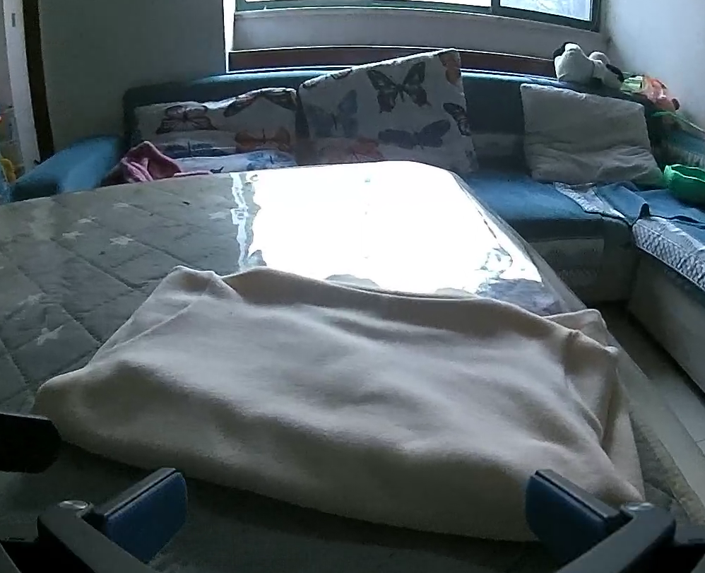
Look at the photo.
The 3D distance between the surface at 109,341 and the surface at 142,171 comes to 138 centimetres.
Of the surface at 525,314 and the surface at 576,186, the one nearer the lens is the surface at 525,314.
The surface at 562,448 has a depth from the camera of 18 centimetres.
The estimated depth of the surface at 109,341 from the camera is 28 centimetres.
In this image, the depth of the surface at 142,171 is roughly 150 centimetres.
